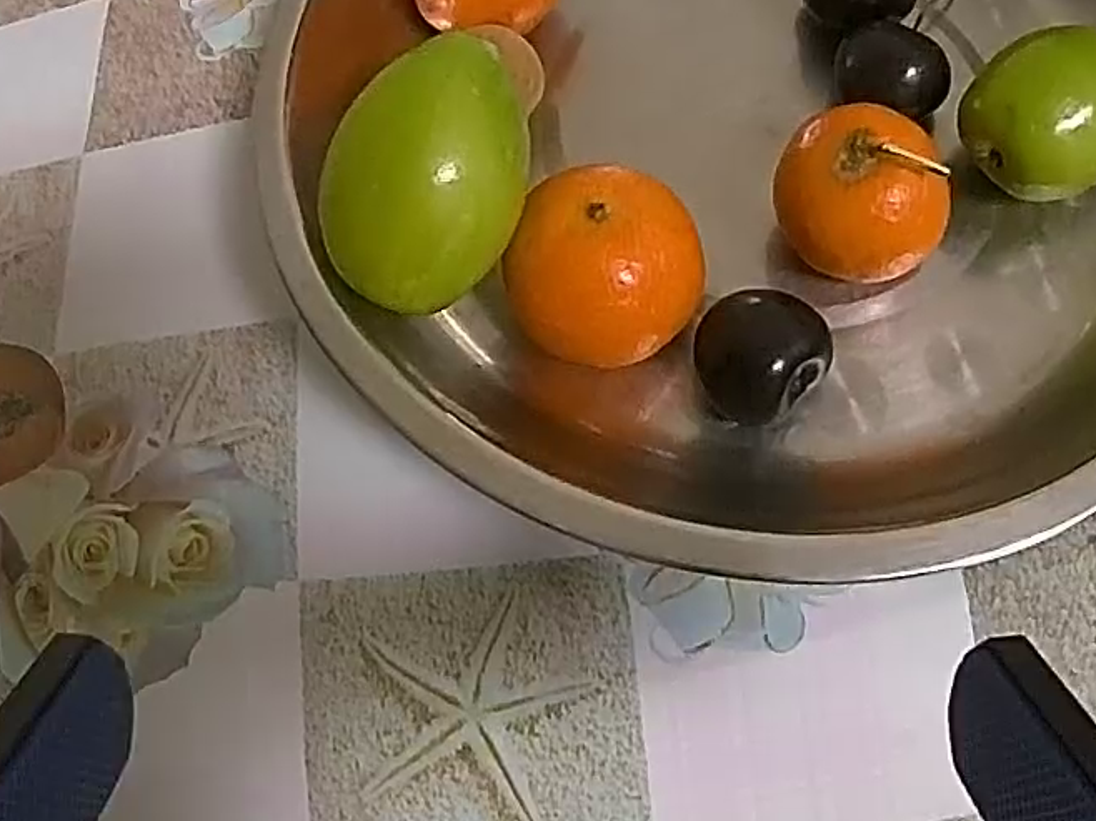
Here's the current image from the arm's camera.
Operator: If someone claimed the small dark round fruit @ (765, 345) is smaller than the steel bowl @ (1005, 390), would they be in error?
Robot: No
Operator: Would someone be mistaken to describe the small dark round fruit @ (765, 345) as smaller than the steel bowl @ (1005, 390)?
Robot: No
Operator: Suppose someone pokes the dark cherry @ (885, 59) so it slides right in the picture; does it go toward the centre or away from the centre of the frame?
Robot: Away from the centre
Operator: Working leftmost-first in the camera view, which should be grasped before the other, the green fruit @ (422, 180) or the dark cherry @ (885, 59)?
Robot: The green fruit
